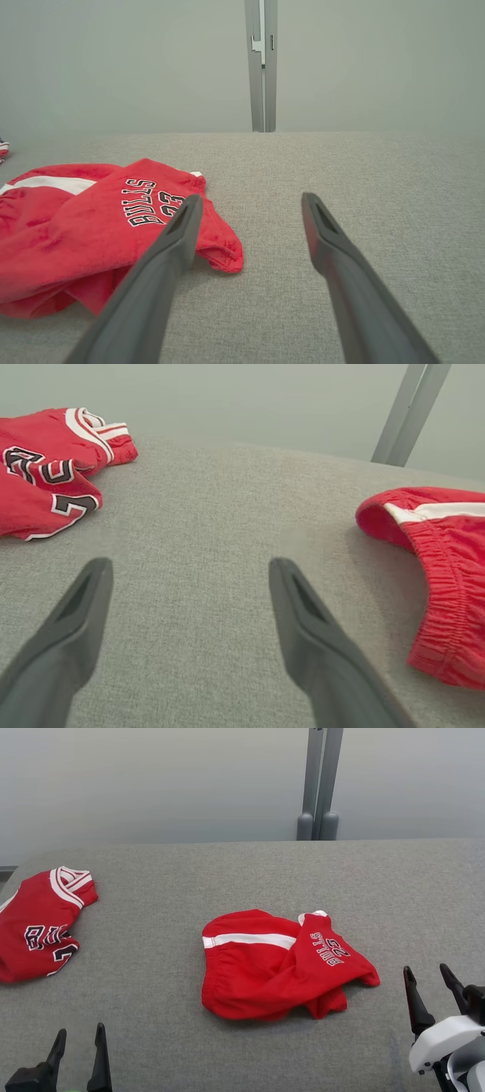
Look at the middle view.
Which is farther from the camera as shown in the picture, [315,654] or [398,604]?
[398,604]

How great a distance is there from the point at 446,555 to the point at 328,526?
11.7 centimetres

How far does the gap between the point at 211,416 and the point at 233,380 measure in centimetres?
8.0

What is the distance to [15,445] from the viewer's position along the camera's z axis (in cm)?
29.3

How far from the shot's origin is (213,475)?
0.404m

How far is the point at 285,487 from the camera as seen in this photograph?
1.327 feet

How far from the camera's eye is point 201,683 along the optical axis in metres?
0.213

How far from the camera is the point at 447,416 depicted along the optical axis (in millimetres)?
825

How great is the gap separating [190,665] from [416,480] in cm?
39.6

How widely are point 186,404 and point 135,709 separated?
0.698 metres

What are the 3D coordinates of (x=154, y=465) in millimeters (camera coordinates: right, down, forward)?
(-91, -84, 400)

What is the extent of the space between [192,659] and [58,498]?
0.509ft

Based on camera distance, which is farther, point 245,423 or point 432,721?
point 245,423

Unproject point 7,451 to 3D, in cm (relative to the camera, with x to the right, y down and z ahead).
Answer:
(-17.7, -7.2, 27.3)

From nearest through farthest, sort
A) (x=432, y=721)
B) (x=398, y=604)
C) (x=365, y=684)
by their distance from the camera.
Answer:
(x=365, y=684)
(x=432, y=721)
(x=398, y=604)

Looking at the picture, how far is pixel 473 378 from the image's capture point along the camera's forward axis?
787 mm

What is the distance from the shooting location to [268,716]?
208mm

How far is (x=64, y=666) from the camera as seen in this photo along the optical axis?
0.069 meters

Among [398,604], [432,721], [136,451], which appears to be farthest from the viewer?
[136,451]

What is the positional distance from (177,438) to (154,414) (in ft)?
1.138

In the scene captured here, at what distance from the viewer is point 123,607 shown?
23.9 centimetres

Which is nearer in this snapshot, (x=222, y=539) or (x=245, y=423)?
(x=222, y=539)

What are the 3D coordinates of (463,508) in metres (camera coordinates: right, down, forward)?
(0.142, -0.024, 0.278)
